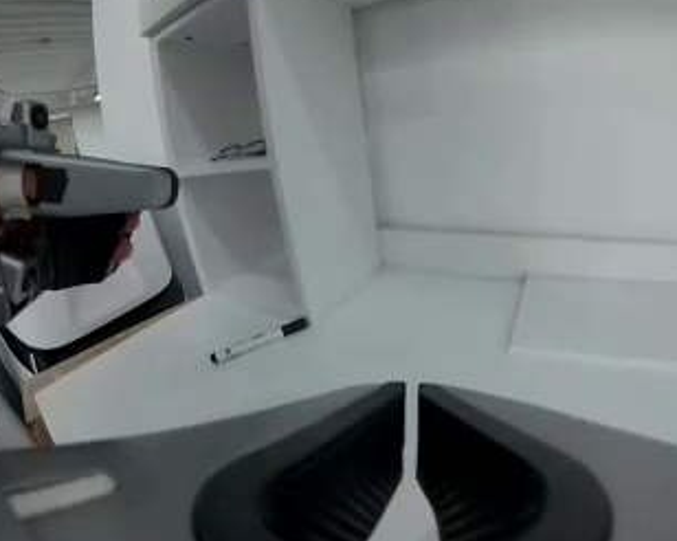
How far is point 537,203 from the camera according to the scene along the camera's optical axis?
0.47 metres

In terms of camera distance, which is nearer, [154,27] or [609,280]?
[609,280]

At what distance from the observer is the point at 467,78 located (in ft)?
1.46

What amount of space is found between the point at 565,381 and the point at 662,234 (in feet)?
1.02

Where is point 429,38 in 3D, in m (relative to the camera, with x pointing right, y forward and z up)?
(0.137, 0.451, 0.383)

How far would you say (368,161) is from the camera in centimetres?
60.2

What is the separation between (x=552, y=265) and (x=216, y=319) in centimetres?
58.6

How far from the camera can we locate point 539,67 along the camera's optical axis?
375 millimetres

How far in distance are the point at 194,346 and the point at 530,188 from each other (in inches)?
23.58

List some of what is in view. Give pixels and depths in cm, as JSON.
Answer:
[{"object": "pen", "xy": [260, 339], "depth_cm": 50.1}]

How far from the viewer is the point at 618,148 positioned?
13.99 inches

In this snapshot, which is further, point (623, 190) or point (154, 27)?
point (154, 27)

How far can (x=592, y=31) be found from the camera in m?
0.31

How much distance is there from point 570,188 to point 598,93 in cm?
15.4

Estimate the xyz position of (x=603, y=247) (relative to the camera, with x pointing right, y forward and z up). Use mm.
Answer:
(411, 415, 26)

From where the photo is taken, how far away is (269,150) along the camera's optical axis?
425 millimetres

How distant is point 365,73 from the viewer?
1.781ft

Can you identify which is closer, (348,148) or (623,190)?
(623,190)
